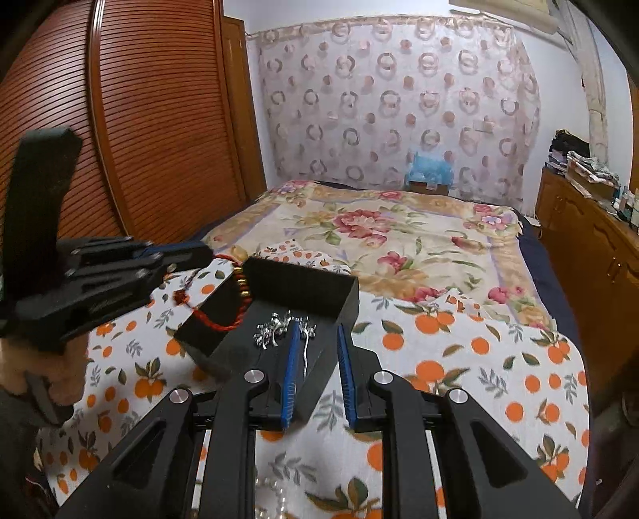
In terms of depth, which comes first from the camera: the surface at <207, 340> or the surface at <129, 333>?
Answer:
the surface at <207, 340>
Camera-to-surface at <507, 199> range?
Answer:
1.455 metres
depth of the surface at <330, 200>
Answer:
1.276 metres
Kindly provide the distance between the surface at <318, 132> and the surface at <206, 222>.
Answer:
1.303 metres
